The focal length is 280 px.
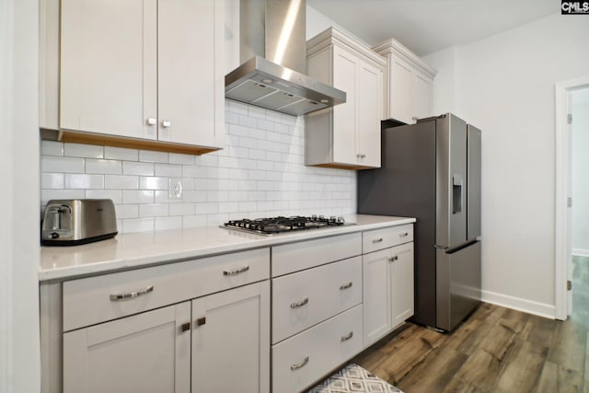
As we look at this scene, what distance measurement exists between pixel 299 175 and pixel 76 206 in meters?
1.65

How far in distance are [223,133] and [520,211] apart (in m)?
3.02

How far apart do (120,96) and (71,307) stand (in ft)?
2.93

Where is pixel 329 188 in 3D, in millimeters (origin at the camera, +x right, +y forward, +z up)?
(346, 2742, 81)

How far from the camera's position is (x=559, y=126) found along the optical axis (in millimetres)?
2625

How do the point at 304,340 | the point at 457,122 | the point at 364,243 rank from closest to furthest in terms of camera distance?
the point at 304,340
the point at 364,243
the point at 457,122

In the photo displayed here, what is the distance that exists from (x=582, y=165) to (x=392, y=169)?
4834 mm

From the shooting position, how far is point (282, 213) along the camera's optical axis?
2346 millimetres

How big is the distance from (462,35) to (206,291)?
3.56 meters

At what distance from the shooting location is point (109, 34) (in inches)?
48.4

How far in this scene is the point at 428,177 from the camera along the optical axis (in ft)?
7.91

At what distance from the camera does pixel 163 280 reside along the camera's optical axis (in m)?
1.06

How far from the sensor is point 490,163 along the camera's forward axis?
3.04m

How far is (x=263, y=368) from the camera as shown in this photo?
4.49 ft

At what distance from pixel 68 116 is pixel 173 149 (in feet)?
1.83

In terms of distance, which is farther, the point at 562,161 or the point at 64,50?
the point at 562,161

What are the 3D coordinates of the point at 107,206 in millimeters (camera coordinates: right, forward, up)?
(-875, 1312, -47)

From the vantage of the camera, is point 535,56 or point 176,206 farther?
point 535,56

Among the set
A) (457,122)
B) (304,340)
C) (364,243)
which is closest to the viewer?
(304,340)

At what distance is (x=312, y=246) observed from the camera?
160cm

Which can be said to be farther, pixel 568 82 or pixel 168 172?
pixel 568 82

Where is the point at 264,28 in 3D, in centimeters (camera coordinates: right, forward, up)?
(-20, 190, 114)

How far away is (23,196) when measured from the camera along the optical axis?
78 centimetres
